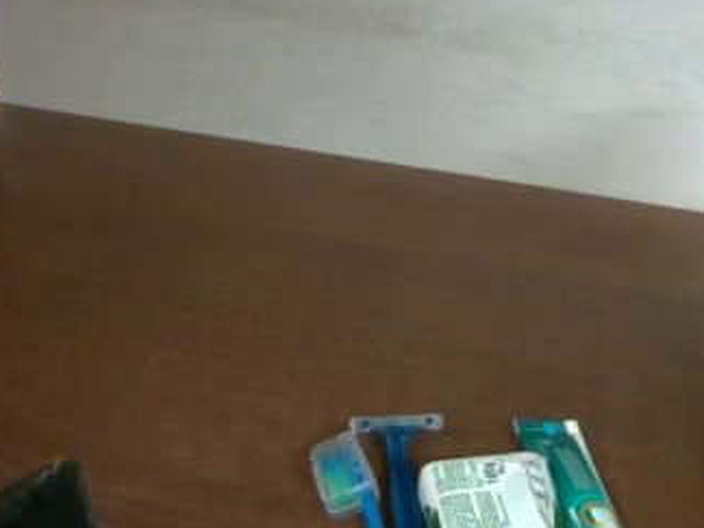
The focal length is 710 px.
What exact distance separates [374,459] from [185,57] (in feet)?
1.512

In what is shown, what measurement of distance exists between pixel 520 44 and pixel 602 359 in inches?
11.26

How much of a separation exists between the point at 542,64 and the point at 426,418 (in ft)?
1.141

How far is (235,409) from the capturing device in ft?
1.226

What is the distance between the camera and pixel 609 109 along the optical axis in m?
0.568

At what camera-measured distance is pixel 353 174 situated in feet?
2.070

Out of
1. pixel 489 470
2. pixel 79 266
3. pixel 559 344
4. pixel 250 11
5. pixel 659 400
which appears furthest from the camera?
pixel 250 11

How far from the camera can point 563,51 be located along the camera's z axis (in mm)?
557

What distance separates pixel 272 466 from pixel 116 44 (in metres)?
0.489

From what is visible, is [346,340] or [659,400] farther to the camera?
[346,340]

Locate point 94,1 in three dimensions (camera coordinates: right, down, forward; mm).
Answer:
(-232, -240, 668)

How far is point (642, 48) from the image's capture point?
537mm

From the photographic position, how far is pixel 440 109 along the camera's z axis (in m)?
0.614

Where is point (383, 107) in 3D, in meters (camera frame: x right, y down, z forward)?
(0.030, -0.140, 0.630)

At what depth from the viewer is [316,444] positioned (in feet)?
1.156

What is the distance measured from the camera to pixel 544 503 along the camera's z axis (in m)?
0.282

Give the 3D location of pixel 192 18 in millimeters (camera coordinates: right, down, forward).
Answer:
(-140, -220, 645)

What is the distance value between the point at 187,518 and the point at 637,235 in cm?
40.0

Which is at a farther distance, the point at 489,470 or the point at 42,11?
the point at 42,11

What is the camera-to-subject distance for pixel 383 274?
487 mm

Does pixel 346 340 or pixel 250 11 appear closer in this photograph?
pixel 346 340

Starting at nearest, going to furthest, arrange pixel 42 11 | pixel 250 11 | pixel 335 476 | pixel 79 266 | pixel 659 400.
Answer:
pixel 335 476
pixel 659 400
pixel 79 266
pixel 250 11
pixel 42 11

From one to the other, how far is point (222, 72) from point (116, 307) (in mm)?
294
